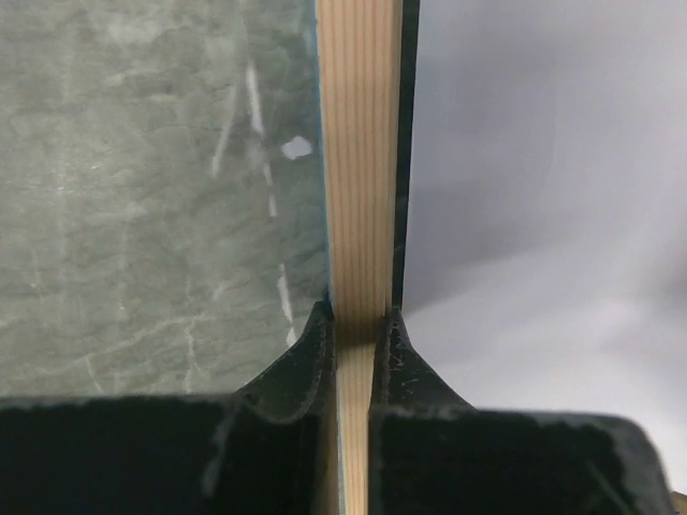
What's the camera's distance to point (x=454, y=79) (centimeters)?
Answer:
11.3 centimetres
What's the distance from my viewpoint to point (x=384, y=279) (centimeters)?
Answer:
12.5 centimetres
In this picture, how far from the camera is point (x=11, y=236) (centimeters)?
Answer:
12.8 centimetres
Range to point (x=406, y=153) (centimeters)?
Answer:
12.4 centimetres
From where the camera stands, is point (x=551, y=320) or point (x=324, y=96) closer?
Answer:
point (x=324, y=96)
